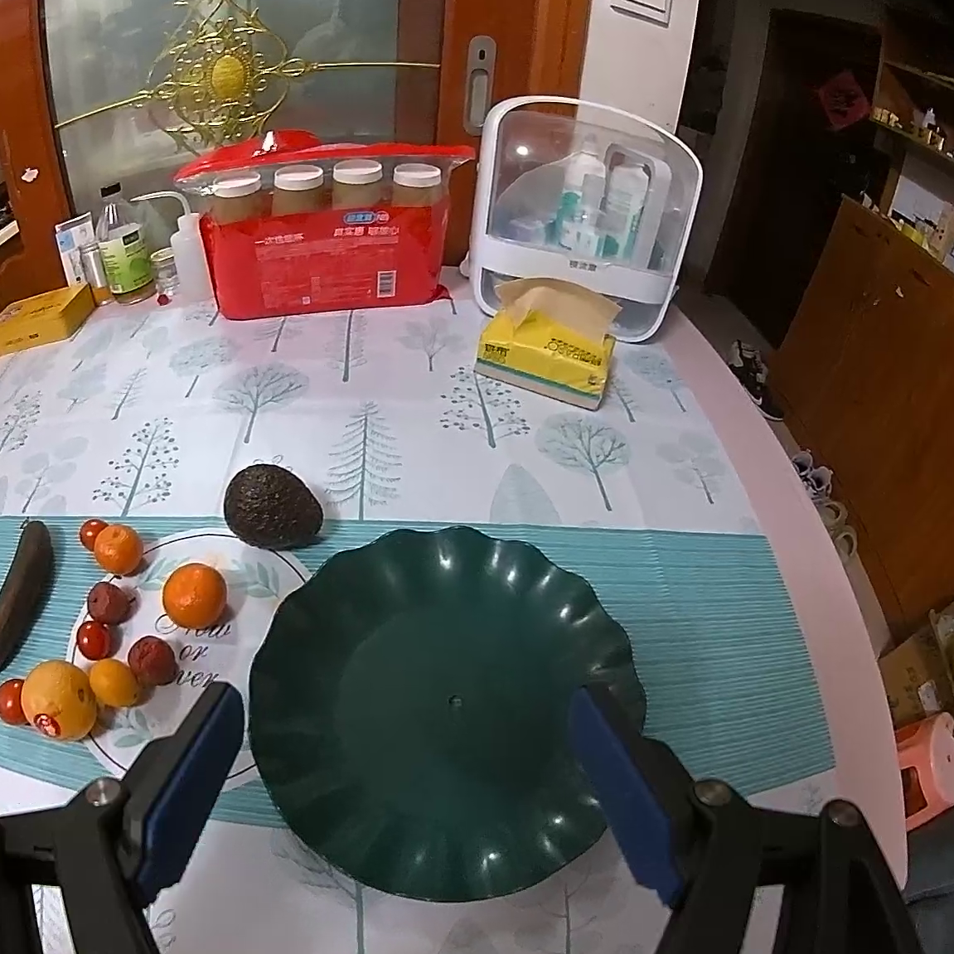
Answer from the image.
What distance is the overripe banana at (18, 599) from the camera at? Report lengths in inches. 11.9 in
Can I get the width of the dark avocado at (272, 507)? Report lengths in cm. 7.3 cm
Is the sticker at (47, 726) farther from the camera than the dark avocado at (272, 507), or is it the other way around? the dark avocado
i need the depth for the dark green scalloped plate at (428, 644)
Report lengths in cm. 32.0 cm
